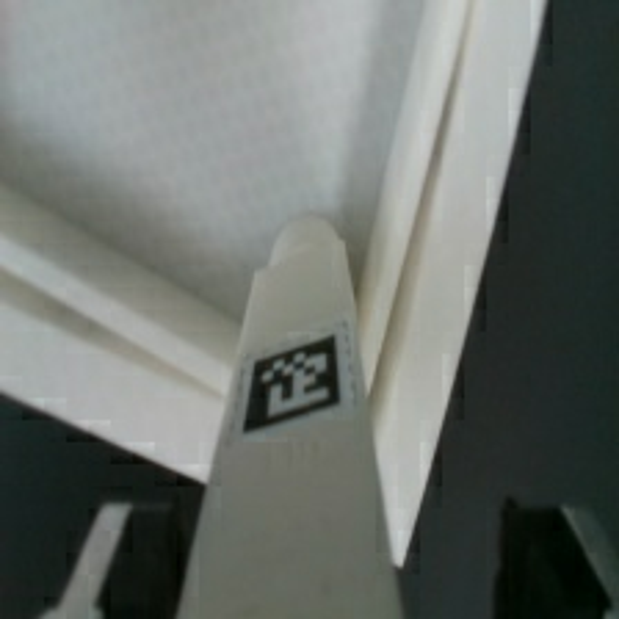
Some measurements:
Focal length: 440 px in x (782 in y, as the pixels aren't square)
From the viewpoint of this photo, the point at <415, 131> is 5.5 in away.
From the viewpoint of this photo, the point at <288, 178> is 6.6 in away.
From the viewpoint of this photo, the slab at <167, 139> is 6.4 in away.
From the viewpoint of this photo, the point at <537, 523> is 3.2 in away.
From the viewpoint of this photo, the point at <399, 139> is 6.1 in away.
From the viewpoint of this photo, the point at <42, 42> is 6.2 in away.
